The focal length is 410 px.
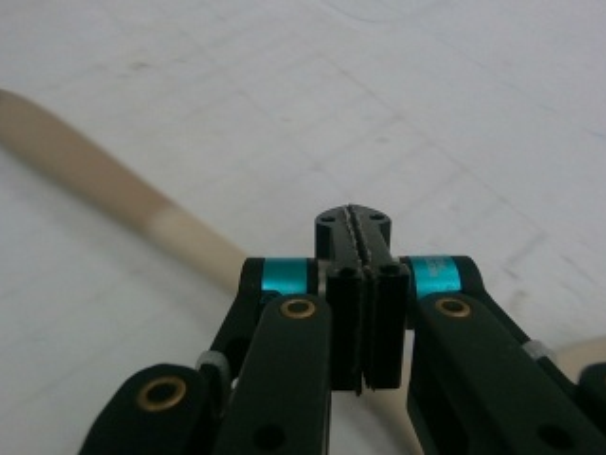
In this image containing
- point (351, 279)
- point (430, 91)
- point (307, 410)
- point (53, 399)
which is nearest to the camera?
point (307, 410)

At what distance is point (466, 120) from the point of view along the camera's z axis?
0.185m

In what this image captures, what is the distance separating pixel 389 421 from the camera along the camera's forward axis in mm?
116

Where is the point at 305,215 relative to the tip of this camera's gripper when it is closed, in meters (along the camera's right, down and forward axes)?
(-0.009, -0.011, 0.045)

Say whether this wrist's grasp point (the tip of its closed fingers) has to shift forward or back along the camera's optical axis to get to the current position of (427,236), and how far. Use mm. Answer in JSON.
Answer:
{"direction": "forward", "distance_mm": 40}

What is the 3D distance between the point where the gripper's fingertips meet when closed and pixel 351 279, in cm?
3.7

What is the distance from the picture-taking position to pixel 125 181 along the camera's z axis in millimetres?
165

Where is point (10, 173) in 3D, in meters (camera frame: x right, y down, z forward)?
(-0.121, -0.022, 0.170)

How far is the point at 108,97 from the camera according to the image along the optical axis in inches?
7.63

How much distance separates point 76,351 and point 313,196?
9.7 centimetres

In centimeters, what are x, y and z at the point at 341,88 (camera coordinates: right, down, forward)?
(1.9, -6.7, 19.7)

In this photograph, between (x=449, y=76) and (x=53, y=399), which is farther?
(x=449, y=76)

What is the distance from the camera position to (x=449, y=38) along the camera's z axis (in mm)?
218

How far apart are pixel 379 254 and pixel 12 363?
12.2cm

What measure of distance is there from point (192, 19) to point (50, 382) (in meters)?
0.193

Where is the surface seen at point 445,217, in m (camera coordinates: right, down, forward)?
(0.055, -0.004, 0.157)

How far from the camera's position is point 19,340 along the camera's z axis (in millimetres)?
132

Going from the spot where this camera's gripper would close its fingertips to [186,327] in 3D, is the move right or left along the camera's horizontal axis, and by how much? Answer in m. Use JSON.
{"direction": "left", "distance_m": 0.048}

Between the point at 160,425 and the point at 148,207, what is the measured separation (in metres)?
0.119

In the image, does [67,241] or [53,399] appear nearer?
[53,399]

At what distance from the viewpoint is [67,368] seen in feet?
0.418

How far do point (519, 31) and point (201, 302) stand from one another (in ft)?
0.716

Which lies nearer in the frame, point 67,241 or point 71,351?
point 71,351

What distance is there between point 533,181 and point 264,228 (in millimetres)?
110

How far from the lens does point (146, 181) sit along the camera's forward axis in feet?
0.547

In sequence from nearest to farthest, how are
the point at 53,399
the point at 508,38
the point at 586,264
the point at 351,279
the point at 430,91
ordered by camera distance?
the point at 351,279 → the point at 53,399 → the point at 586,264 → the point at 430,91 → the point at 508,38

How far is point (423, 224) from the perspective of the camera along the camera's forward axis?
0.155 meters
